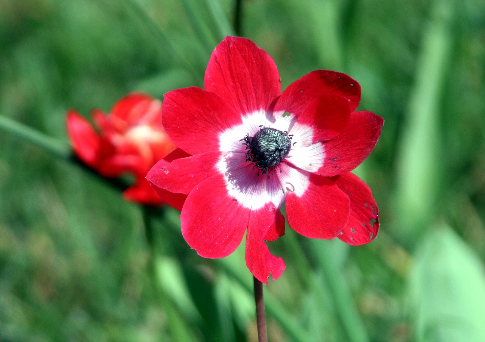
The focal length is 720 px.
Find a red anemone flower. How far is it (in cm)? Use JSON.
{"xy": [267, 157], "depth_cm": 18.0}
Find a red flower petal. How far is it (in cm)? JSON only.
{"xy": [318, 89], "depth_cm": 17.7}
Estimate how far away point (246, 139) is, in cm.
18.3
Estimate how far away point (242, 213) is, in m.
0.179
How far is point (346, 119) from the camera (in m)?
0.174
